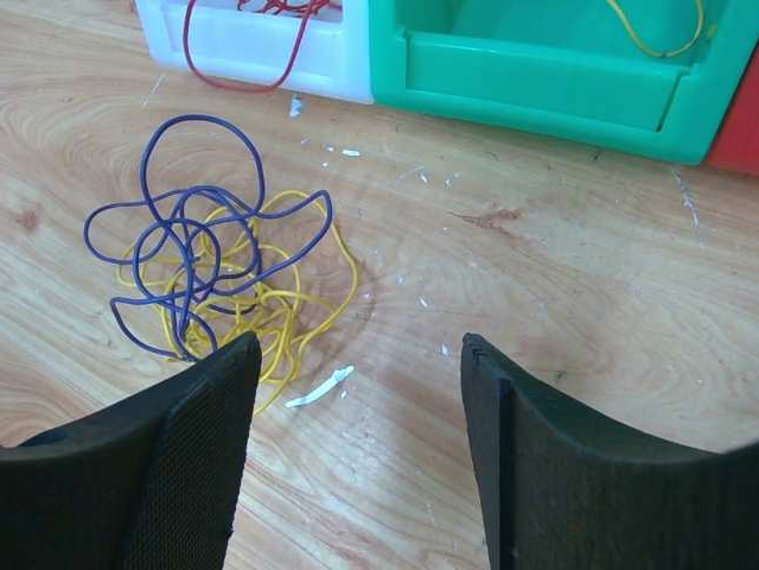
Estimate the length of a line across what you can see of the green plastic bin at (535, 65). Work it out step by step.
True span ≈ 12.0 cm
Edge pixels: (371, 81), (738, 81)
Span in pixels = 738 − 371 = 367 px
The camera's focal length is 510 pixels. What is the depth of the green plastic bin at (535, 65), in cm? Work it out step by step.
Depth = focal length × true span ÷ span in pixels = 510 × 12.0 ÷ 367 = 16.7 cm
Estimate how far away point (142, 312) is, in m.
0.252
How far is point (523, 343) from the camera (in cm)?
19.4
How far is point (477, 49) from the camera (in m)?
0.176
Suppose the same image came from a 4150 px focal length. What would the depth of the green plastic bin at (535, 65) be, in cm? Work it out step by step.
Depth = focal length × true span ÷ span in pixels = 4150 × 12.0 ÷ 367 = 135.7 cm
